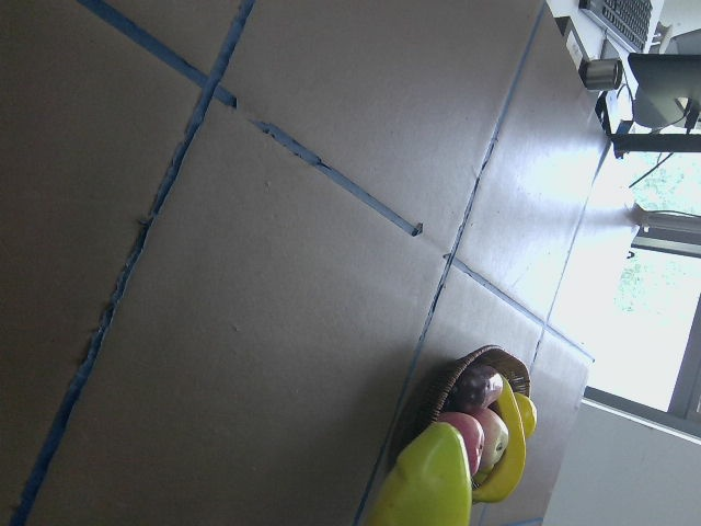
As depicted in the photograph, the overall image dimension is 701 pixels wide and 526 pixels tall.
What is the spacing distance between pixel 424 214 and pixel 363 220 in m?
0.108

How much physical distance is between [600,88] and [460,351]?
0.597 meters

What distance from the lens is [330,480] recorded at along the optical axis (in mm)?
565

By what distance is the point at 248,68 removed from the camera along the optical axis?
1.279 ft

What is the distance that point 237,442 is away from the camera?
1.490ft

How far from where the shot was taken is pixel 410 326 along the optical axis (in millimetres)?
623

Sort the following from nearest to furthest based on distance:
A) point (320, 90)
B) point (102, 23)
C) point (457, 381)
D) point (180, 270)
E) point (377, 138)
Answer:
1. point (102, 23)
2. point (180, 270)
3. point (320, 90)
4. point (377, 138)
5. point (457, 381)

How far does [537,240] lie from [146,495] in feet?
2.288

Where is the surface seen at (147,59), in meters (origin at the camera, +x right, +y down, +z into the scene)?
(-0.133, -0.135, 0.333)

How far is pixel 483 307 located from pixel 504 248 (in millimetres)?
96

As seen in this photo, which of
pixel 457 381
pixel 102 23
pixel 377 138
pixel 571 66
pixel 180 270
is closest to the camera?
pixel 102 23

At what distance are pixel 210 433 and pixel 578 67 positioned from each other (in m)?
0.891

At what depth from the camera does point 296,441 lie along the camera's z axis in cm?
51.1

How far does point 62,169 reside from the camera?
30.9 centimetres

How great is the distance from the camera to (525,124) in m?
0.742

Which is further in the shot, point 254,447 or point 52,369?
point 254,447

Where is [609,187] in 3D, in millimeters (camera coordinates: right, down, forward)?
(549, -166, 1081)

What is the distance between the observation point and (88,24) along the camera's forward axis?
0.997 ft

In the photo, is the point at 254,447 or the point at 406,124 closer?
the point at 254,447

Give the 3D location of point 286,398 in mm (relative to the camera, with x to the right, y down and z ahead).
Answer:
(-62, 127, 489)

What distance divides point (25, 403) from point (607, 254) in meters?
1.169

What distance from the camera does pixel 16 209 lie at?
0.970 ft

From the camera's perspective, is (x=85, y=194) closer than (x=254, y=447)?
Yes
